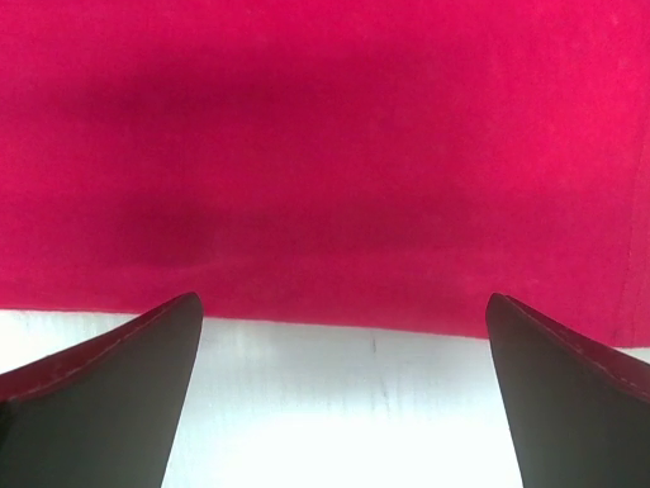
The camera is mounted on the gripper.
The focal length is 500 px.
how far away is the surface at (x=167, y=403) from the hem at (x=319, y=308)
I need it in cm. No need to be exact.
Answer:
7
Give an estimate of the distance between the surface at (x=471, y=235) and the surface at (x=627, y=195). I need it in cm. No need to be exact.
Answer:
6
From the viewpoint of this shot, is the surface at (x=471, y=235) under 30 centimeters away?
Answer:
yes
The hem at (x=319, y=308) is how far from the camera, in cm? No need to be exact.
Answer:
17
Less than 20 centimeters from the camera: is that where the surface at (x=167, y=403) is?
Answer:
yes
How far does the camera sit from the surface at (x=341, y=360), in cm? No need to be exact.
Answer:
18
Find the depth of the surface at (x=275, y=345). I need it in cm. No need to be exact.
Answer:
18
